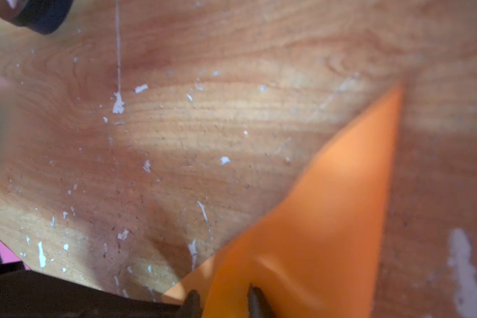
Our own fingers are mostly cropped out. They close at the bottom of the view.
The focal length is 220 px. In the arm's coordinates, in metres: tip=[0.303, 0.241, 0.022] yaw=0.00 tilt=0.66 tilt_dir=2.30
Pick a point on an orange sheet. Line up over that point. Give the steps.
Orange sheet: pixel (307, 254)
Spot straight below the gripper: (226, 302)
Error right in the image ≈ 0.033 m
Error up in the image ≈ 0.024 m
Image right, in the arm's axes = (cos(yaw), sin(yaw)) = (cos(0.00), sin(0.00)) = (1.000, 0.000)
Image up, in the arm's axes = (-sin(yaw), cos(yaw)) = (0.000, 1.000)
Move = error right × image right + error up × image up = 0.033 × (1.000, 0.000) + 0.024 × (0.000, 1.000) = (0.033, 0.024) m
Target = tip + move = (0.303, 0.241) + (0.033, 0.024) = (0.336, 0.265) m
Distance to move = √(0.033² + 0.024²) = 0.041 m
Lined up before the move (within 0.02 m)? 0.041 ≥ 0.02, so no
